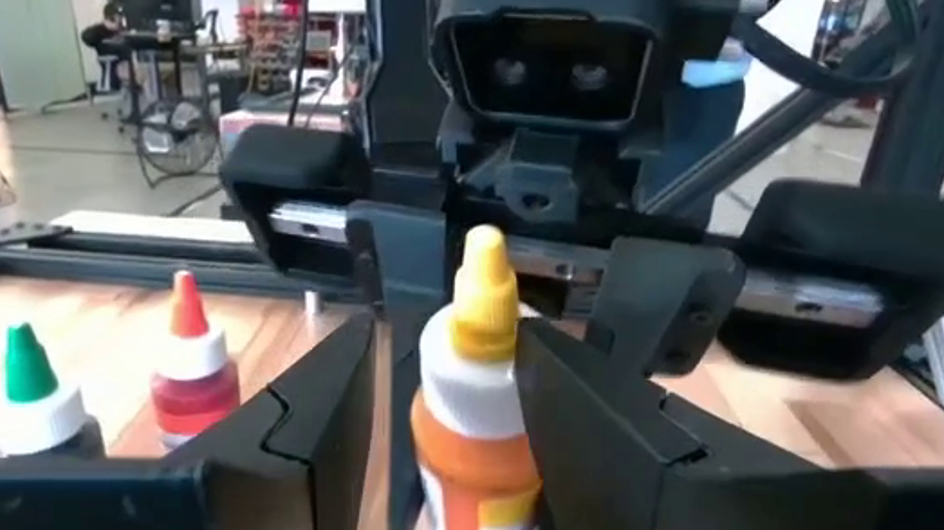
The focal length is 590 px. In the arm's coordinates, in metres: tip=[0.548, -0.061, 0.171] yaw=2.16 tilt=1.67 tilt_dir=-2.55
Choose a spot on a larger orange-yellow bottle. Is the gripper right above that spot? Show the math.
Larger orange-yellow bottle: at (477, 466)
Spot straight below the gripper: (456, 348)
Offset right in the picture ≈ 0.005 m
Offset up in the picture ≈ -0.007 m
Picture right, in the arm's axes = (cos(yaw), sin(yaw)) = (cos(2.16), sin(2.16)) = (-0.556, 0.831)
Picture up, in the arm's axes = (-sin(yaw), cos(yaw)) = (-0.831, -0.556)
Move = offset right × picture right + offset up × picture up = 0.005 × (-0.556, 0.831) + (-0.007) × (-0.831, -0.556) = (0.003, 0.008) m
Goal = tip + move = (0.548, -0.061) + (0.003, 0.008) = (0.551, -0.053) m
Distance to move = √(0.003² + 0.008²) = 0.009 m
Lined up (within 0.02 m)? 0.009 < 0.02, so yes
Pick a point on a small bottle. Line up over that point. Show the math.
Small bottle: at (195, 370)
Spot straight below the gripper: (456, 348)
Offset right in the picture ≈ -0.086 m
Offset up in the picture ≈ 0.103 m (as if seen from straight overhead; perspective puts the point's pixel below the landing spot)
Picture right, in the arm's axes = (cos(yaw), sin(yaw)) = (cos(2.16), sin(2.16)) = (-0.556, 0.831)
Picture up, in the arm's axes = (-sin(yaw), cos(yaw)) = (-0.831, -0.556)
Move = offset right × picture right + offset up × picture up = -0.086 × (-0.556, 0.831) + 0.103 × (-0.831, -0.556) = (-0.038, -0.129) m
Goal = tip + move = (0.548, -0.061) + (-0.038, -0.129) = (0.510, -0.190) m
Distance to move = √((-0.038)² + (-0.129)²) = 0.134 m
Lined up before the move (within 0.02 m)? 0.134 ≥ 0.02, so no
